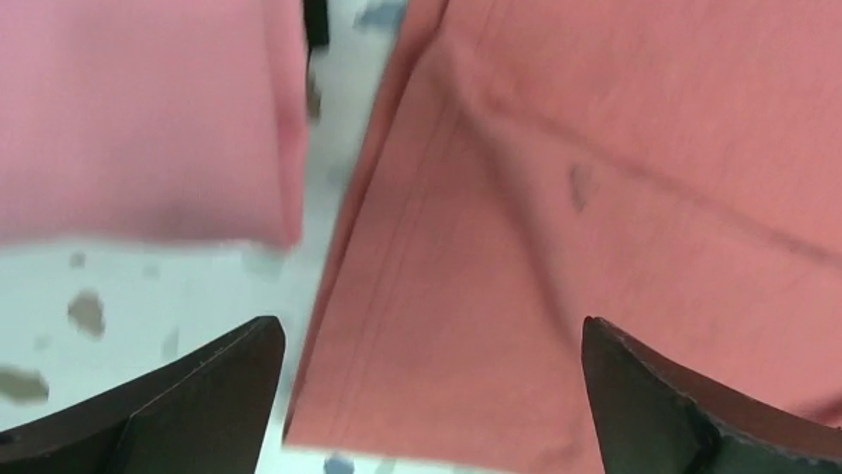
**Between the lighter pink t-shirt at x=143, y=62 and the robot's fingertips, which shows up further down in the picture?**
the robot's fingertips

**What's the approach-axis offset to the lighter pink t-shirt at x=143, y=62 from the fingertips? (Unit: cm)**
1.3 centimetres

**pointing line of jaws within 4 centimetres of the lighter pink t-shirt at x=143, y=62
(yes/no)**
no

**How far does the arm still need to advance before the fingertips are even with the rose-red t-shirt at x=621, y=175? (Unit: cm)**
7.5 centimetres

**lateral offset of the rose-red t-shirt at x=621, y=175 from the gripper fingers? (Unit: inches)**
right: 2.7 inches

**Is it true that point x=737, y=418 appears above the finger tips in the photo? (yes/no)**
no

